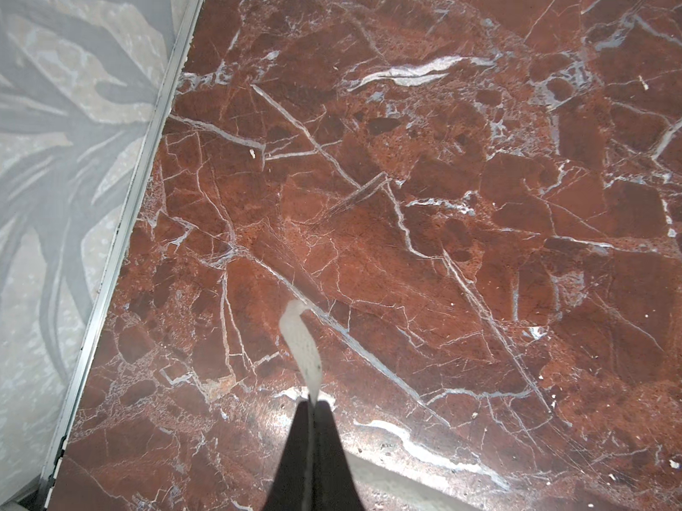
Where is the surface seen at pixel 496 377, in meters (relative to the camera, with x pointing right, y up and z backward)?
(0.124, -0.092, -0.244)

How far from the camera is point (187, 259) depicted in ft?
0.861

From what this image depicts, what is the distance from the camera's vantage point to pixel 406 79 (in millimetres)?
261

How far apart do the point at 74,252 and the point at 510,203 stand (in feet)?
1.387

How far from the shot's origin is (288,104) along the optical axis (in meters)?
0.266

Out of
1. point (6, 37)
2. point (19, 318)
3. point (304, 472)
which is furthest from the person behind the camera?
point (19, 318)

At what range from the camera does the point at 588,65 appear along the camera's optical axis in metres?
0.254

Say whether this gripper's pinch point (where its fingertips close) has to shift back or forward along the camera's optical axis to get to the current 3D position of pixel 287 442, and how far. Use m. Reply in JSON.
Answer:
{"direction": "back", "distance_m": 0.020}

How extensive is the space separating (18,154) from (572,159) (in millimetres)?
454

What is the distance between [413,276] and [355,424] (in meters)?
0.128

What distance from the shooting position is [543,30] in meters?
0.258

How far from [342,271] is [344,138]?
0.113m

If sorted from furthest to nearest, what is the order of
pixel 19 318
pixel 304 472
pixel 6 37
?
pixel 19 318 → pixel 6 37 → pixel 304 472

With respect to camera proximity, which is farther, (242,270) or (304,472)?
(242,270)

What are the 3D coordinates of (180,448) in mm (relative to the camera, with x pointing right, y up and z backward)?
(-149, -167, -253)

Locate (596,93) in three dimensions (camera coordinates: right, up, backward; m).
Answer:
(0.205, 0.123, -0.253)

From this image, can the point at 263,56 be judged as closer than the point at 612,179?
No

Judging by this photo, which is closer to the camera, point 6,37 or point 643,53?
point 6,37

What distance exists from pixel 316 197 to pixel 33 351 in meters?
0.323

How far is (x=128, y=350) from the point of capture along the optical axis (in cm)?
26.1

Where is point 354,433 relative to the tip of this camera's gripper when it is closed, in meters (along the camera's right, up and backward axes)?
(0.021, -0.091, -0.153)

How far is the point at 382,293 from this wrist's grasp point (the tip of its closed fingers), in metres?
0.166

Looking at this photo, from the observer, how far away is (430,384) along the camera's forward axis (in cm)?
24.6

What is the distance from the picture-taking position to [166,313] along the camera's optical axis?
26.1 centimetres

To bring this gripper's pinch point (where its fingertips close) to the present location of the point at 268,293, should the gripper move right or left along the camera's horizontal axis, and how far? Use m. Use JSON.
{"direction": "left", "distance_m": 0.057}

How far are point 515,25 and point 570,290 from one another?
21.2 cm

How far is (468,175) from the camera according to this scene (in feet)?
0.833
